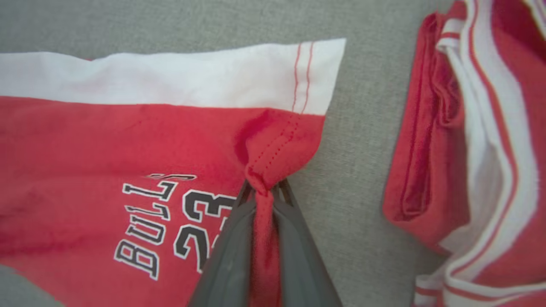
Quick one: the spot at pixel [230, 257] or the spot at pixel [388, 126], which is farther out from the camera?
spot at pixel [388, 126]
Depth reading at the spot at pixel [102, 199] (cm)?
11.4
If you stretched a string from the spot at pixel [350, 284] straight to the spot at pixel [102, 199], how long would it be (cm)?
14.4
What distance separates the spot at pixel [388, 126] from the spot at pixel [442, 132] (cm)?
2.5
